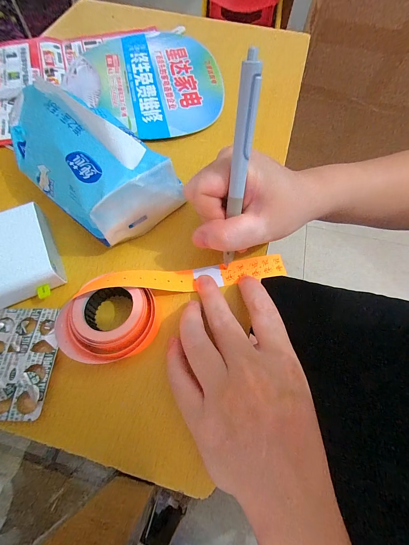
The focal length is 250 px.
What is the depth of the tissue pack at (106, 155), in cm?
22.1
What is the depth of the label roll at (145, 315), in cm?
20.8
